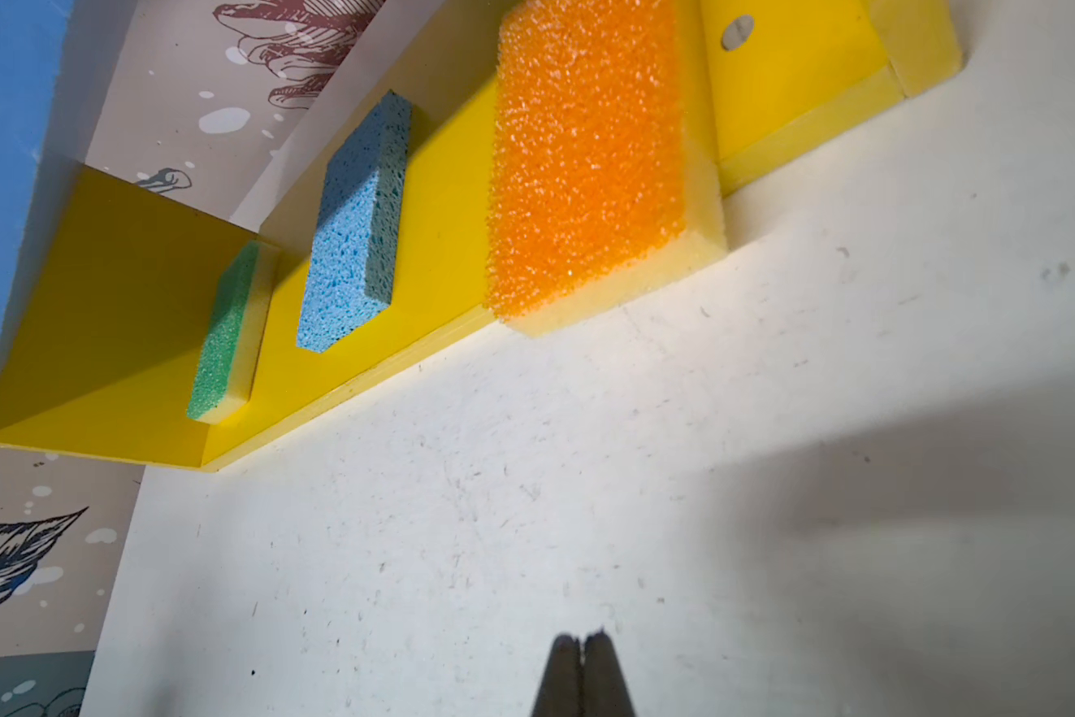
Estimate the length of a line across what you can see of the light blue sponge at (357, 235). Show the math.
Real size ≈ 12.3 cm
Edge pixels: (340, 340), (381, 100)
Size in the image = √((381 - 340)² + (340 - 100)²) = 243 px
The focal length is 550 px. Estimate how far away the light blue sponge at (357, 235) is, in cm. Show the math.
Depth = focal length · real size / size in the image = 550 · 12.3 / 243 = 27.8 cm
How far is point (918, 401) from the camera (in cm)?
10.8
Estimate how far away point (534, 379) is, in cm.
19.2
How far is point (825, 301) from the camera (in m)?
0.127
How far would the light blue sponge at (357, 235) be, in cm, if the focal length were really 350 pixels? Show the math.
Depth = focal length · real size / size in the image = 350 · 12.3 / 243 = 17.7 cm
